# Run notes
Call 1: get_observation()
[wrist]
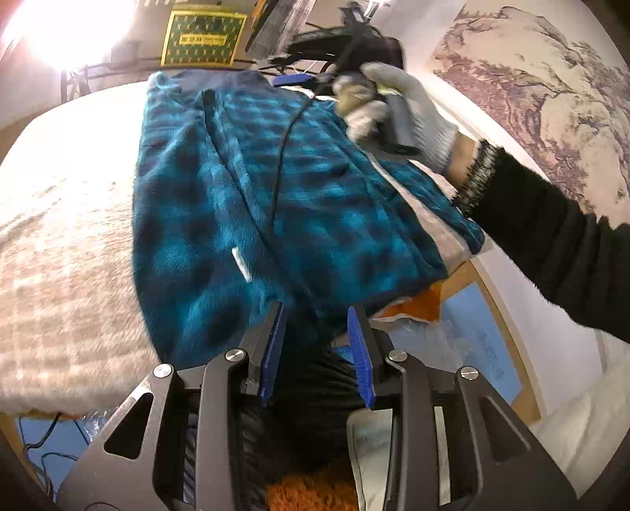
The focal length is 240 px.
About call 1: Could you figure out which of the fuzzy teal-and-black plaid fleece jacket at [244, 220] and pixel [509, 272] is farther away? Pixel [509, 272]
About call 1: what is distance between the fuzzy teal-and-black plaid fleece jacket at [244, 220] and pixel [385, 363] 19.9cm
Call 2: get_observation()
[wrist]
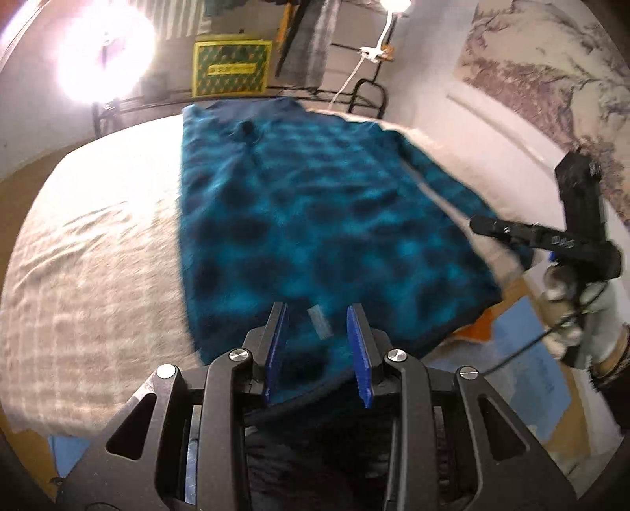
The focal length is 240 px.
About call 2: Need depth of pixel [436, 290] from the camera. 25.6cm
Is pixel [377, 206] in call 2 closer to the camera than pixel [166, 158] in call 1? No
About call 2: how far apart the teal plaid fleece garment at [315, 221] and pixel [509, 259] 41.7cm
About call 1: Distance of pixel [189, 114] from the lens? 30.6cm
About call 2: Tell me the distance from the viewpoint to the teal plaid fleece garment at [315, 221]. 29.7cm
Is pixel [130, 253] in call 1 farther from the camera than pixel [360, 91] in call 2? No
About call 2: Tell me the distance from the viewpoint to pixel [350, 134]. 52.1cm
